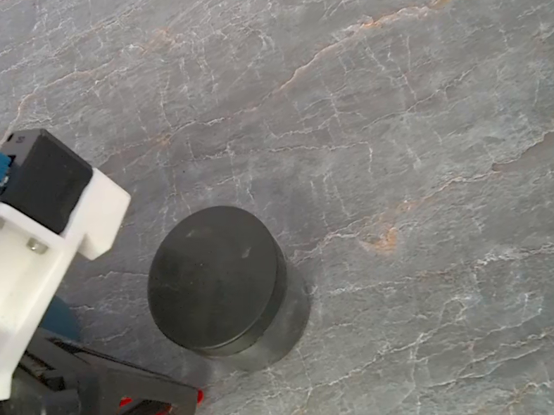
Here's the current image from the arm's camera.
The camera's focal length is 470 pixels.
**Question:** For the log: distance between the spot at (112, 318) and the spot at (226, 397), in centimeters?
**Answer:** Just about 9.7 cm.

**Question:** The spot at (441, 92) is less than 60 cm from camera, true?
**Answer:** yes

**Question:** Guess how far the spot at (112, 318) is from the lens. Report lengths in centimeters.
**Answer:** Close to 30.0 cm.

